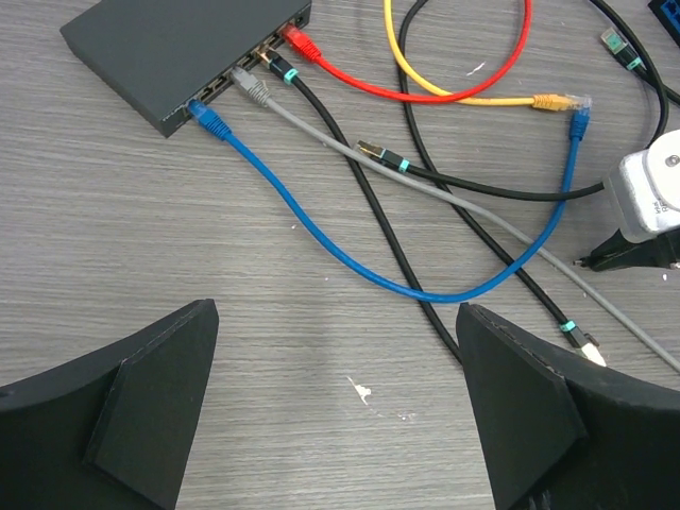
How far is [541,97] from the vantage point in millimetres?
394

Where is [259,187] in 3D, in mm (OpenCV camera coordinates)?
(-60, -50, 344)

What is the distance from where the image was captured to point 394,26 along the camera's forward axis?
0.401m

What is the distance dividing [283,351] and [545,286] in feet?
0.694

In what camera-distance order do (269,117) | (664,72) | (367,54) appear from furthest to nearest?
(664,72) → (367,54) → (269,117)

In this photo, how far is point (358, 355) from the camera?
1.064ft

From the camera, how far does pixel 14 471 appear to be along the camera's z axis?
0.059 meters

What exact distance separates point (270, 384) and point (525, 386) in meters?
0.239

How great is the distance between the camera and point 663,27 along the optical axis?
0.456 meters

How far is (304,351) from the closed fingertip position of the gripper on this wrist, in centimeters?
17.8

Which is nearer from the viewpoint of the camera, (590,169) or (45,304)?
(45,304)

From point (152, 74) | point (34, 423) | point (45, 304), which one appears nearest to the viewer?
point (34, 423)

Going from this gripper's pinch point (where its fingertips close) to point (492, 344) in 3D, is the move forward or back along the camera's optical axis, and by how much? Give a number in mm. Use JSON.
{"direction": "back", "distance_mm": 33}

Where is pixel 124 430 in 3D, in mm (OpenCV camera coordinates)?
(-41, 34, 88)

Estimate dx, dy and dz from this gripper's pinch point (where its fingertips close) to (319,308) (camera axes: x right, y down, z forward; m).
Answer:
(-0.013, 0.020, 0.179)

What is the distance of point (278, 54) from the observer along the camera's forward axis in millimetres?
351

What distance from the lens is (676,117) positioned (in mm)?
429

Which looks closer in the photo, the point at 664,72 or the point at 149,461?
the point at 149,461

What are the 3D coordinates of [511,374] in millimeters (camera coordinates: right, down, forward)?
(39, 27, 104)

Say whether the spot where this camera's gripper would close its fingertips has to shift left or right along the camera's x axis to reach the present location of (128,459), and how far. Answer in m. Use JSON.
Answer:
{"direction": "left", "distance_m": 0.040}

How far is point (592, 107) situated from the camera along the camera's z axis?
0.415m

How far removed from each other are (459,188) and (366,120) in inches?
3.69

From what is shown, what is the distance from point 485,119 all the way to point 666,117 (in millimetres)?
172

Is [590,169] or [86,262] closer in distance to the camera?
[86,262]

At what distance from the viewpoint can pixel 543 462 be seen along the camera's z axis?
88 millimetres

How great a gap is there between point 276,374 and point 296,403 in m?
0.024

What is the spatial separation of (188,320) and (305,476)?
216mm
